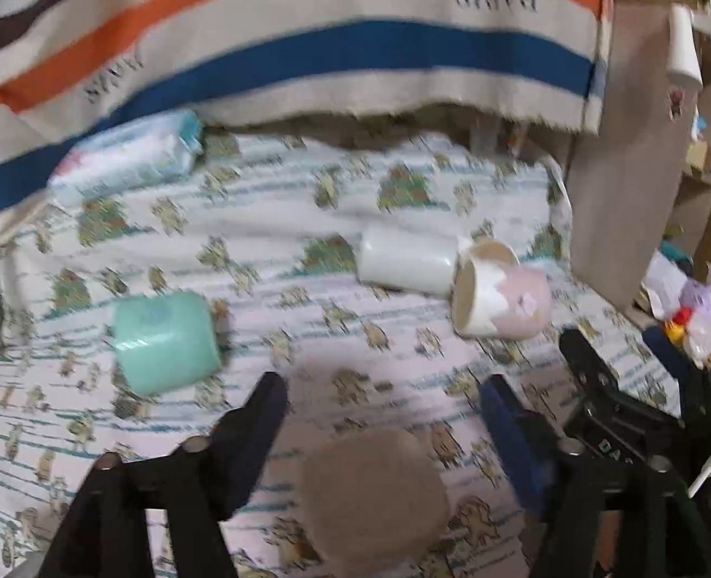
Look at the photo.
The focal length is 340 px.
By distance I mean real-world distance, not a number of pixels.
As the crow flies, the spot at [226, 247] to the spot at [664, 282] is 64.2 centimetres.
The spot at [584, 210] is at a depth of 45.0 centimetres.
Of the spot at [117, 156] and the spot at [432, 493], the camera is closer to the spot at [432, 493].
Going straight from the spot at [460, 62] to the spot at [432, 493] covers 46.4 centimetres.
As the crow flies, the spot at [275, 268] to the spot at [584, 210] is 49.4 centimetres.
